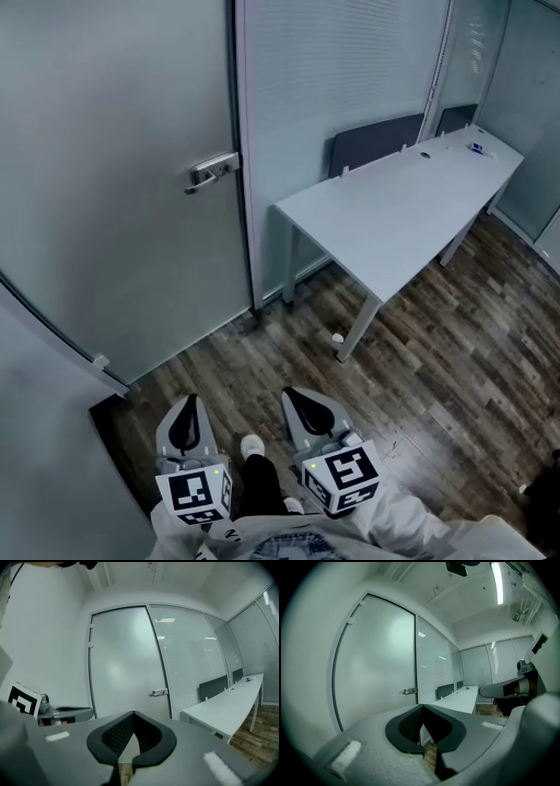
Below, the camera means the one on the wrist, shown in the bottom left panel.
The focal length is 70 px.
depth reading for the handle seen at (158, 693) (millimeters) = 752
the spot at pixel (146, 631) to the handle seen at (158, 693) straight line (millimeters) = 757
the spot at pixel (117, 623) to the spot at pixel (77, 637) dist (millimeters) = 590
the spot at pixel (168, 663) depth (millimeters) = 813
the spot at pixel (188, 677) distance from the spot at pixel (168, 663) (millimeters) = 305
